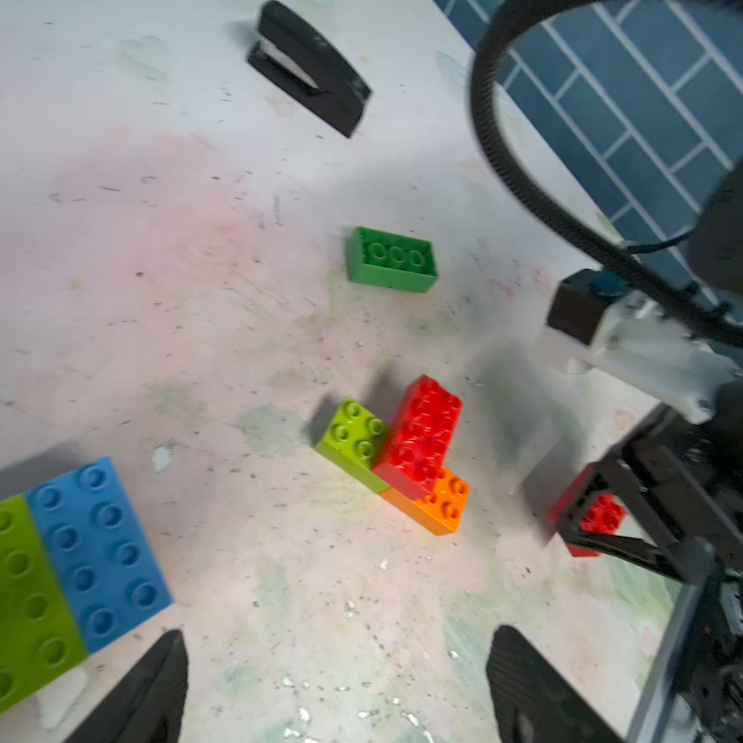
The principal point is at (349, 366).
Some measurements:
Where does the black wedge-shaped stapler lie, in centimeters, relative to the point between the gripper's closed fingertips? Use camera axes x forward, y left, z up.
[22.3, 2.4, 28.7]
